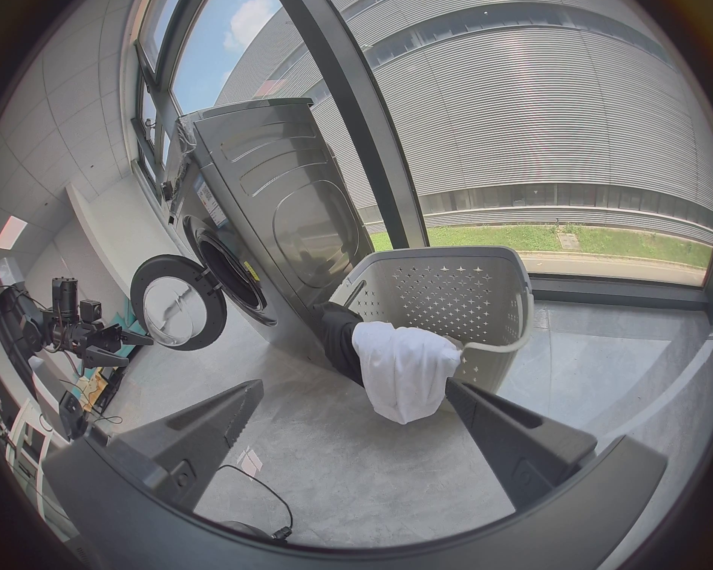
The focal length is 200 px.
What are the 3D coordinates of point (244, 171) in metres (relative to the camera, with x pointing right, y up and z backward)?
(-0.226, 0.230, -0.328)

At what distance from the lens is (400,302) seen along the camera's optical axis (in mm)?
606

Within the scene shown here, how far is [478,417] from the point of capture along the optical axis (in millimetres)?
68

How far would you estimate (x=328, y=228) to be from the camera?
0.529m

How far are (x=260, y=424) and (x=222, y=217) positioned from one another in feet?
2.349

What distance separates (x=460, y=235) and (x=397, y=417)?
0.602m

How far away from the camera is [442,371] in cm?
27.3

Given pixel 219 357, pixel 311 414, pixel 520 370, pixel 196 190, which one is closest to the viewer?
pixel 196 190

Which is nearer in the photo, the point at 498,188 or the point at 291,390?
the point at 498,188

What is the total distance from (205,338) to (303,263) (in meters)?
0.665

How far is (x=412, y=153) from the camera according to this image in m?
0.533

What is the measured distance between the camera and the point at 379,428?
0.466 meters

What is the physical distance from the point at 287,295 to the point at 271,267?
0.077 metres

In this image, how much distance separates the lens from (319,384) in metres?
0.654

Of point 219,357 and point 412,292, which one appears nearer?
point 412,292

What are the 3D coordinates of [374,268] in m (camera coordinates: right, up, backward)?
(0.052, 0.048, -0.567)

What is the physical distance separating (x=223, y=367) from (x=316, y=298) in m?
0.888

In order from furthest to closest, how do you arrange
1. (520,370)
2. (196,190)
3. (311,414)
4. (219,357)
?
(219,357) > (311,414) > (520,370) > (196,190)

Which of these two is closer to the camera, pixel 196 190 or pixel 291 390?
pixel 196 190

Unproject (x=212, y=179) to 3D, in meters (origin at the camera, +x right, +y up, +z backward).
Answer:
(-0.267, 0.194, -0.284)

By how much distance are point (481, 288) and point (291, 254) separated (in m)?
0.459

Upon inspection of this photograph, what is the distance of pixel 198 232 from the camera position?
1.504ft

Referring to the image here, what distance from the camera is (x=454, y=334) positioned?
0.555 meters
